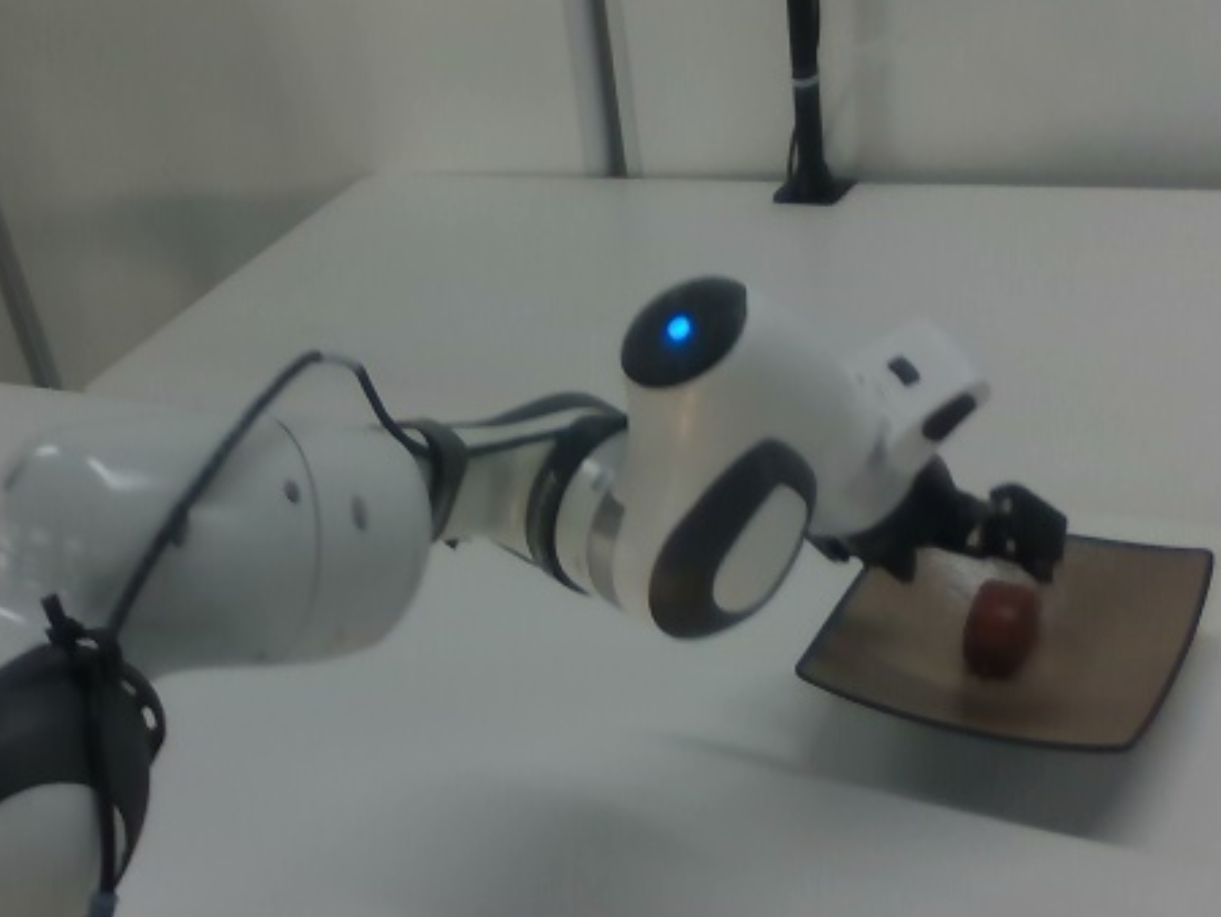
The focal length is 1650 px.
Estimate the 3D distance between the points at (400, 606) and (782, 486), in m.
0.225
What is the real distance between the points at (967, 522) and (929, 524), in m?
0.032
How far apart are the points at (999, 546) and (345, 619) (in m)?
0.470
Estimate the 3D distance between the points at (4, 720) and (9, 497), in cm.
9.7
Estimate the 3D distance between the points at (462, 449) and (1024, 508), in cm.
33.2
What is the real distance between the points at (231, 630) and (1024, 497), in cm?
50.3
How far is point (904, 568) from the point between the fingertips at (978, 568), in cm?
4.6
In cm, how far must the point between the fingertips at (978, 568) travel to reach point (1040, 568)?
5.3
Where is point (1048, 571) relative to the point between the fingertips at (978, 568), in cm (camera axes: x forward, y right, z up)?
-4.7, 2.8, -0.1
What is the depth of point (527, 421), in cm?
88.6
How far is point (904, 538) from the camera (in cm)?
92.8
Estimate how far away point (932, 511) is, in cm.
92.5
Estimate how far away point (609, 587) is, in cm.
83.9
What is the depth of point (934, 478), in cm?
92.2
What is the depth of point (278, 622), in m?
0.655
